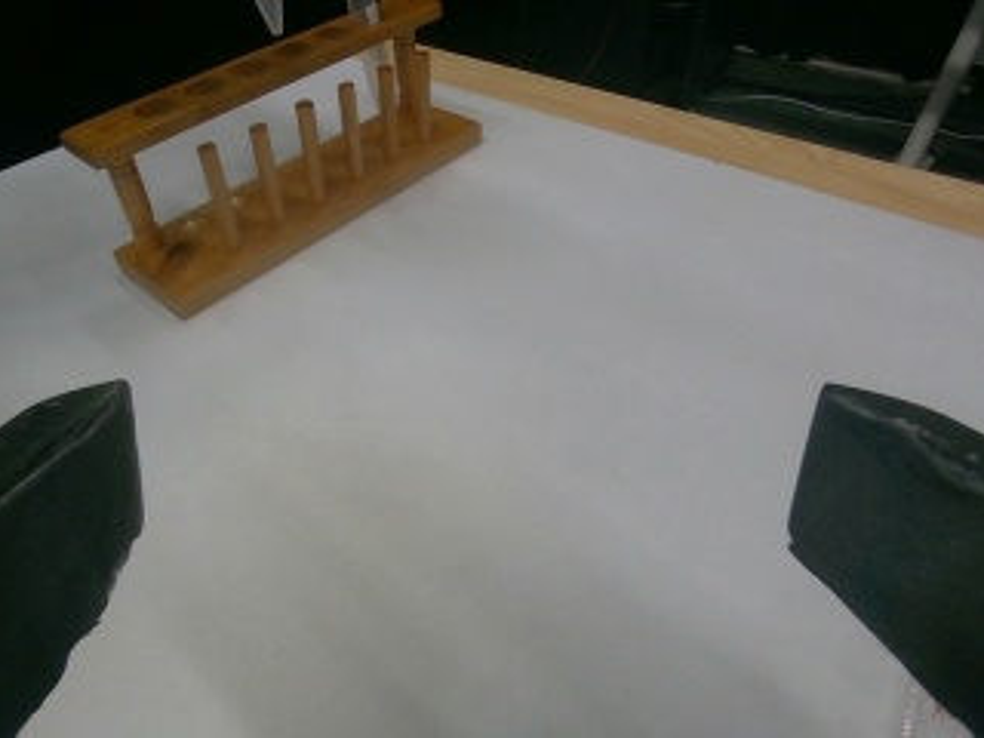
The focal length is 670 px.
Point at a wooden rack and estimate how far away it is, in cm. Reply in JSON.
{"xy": [198, 253], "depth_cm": 36.1}
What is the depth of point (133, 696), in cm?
21.1
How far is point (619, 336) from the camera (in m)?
0.31
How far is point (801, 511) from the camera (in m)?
0.08
